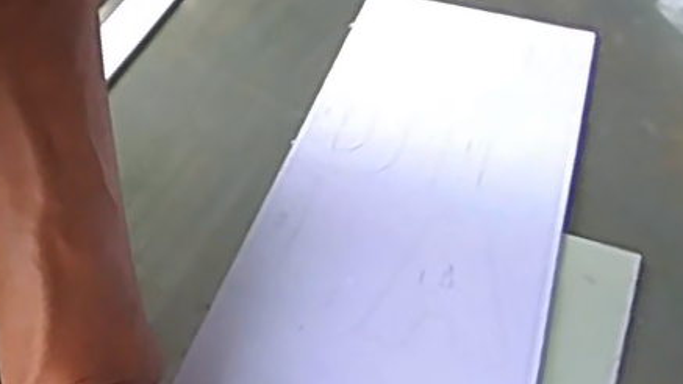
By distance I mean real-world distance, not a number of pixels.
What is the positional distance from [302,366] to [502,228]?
0.125 meters

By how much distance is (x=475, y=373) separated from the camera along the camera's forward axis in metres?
0.397

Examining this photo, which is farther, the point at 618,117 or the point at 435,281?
the point at 618,117

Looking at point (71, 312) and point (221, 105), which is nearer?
point (71, 312)

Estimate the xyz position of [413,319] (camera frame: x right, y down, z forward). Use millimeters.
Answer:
(31, 55, 419)

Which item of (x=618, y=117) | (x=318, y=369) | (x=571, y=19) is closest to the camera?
(x=318, y=369)

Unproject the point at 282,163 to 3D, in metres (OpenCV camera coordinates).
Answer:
(-0.030, -0.015, 0.494)

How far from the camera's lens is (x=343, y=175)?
0.487 meters

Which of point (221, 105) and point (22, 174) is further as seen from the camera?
point (221, 105)

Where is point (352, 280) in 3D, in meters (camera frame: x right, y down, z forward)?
(0.005, 0.040, 0.438)

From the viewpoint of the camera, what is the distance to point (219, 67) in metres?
0.552

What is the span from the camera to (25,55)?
318mm

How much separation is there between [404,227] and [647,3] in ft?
0.993

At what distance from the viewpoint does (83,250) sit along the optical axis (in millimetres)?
326

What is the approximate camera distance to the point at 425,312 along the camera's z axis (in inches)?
16.61

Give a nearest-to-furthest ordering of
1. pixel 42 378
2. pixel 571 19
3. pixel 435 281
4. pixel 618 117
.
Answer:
pixel 42 378 < pixel 435 281 < pixel 618 117 < pixel 571 19

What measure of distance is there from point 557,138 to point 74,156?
27.9cm

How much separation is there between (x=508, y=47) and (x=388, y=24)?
74 mm

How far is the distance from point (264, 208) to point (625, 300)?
0.172 m

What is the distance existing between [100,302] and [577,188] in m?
0.260

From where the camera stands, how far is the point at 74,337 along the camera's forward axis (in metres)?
0.324

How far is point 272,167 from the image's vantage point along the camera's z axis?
19.41 inches

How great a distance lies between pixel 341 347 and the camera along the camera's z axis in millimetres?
407
